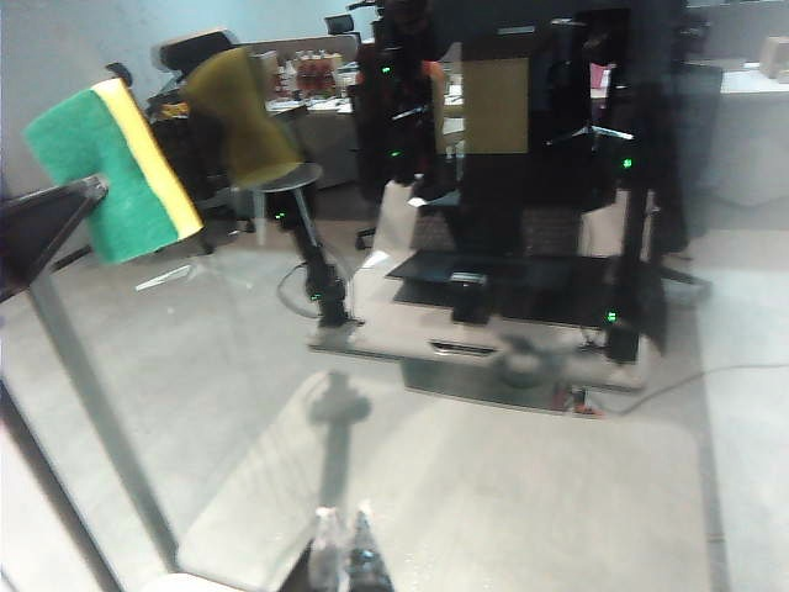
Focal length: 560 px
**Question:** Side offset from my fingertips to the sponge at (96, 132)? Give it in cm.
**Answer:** left: 18.6

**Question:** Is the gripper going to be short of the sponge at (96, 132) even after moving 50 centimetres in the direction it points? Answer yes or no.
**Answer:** No.

